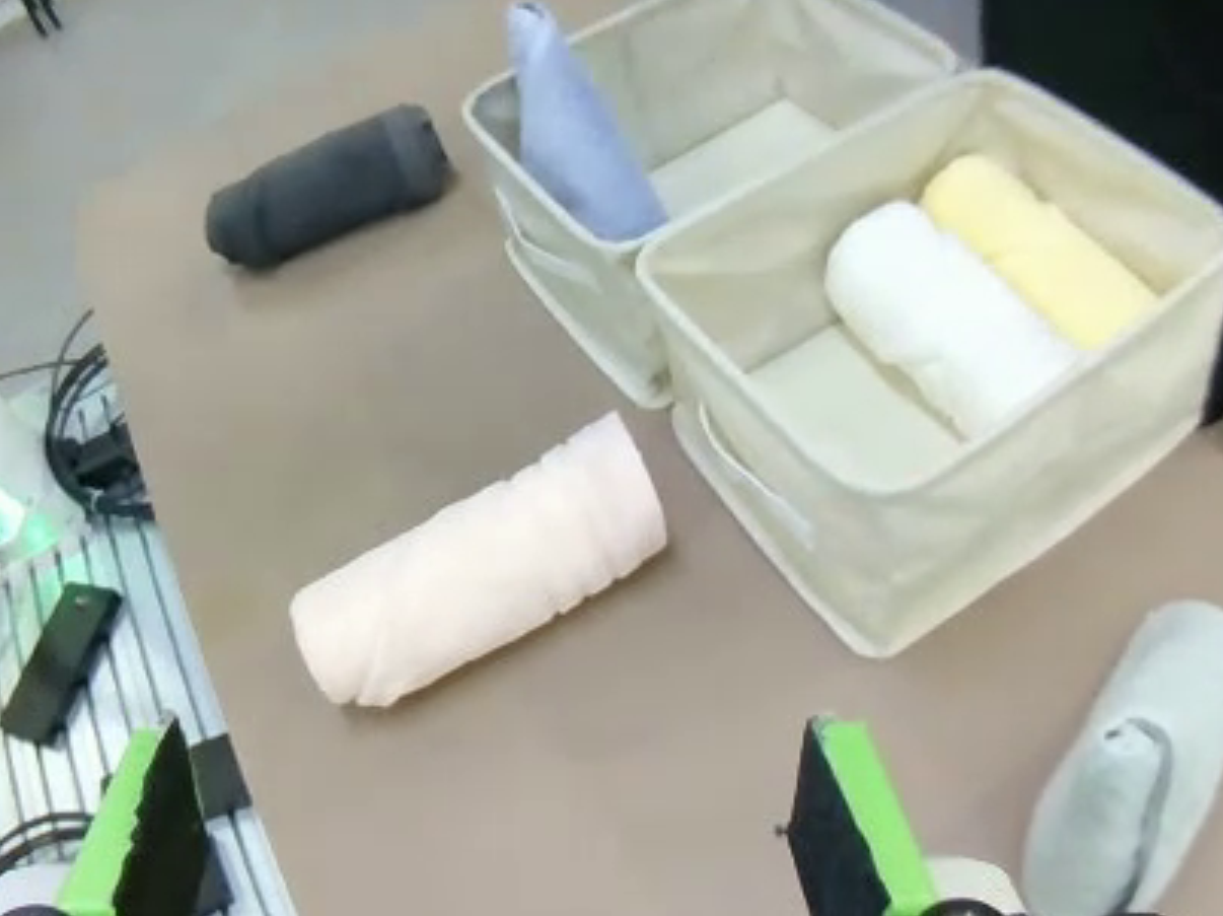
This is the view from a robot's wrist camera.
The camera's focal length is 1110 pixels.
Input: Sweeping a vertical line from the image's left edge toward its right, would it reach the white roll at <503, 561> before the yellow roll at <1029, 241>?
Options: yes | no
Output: yes
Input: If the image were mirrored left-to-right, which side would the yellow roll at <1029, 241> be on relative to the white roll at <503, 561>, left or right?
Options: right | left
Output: left
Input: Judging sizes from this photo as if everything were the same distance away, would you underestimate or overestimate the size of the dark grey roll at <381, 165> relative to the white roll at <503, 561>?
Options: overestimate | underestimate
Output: underestimate
